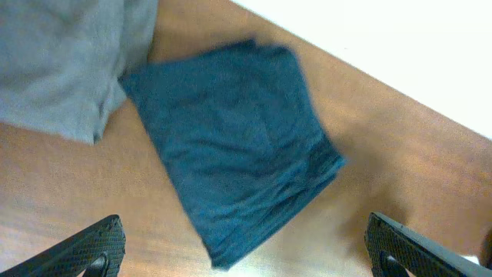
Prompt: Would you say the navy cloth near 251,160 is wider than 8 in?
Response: Yes

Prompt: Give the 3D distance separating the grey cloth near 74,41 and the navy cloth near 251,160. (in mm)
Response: 302 mm

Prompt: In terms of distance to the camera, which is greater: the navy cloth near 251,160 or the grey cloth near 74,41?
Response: The more distant is the navy cloth.

